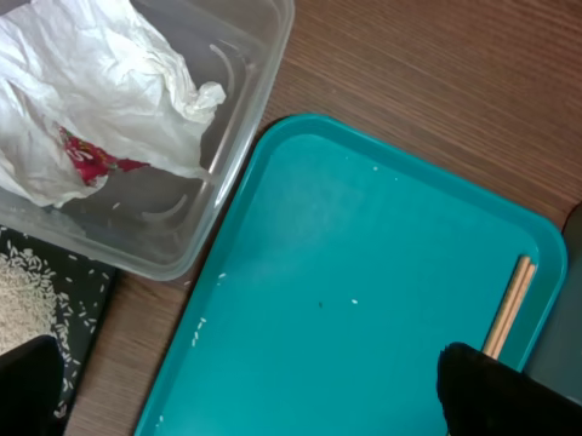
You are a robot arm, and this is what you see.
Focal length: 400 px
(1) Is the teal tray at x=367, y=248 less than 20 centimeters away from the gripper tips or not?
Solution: No
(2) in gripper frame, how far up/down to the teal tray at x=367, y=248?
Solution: 10.2 centimeters down
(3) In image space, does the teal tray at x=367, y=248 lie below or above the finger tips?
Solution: Above
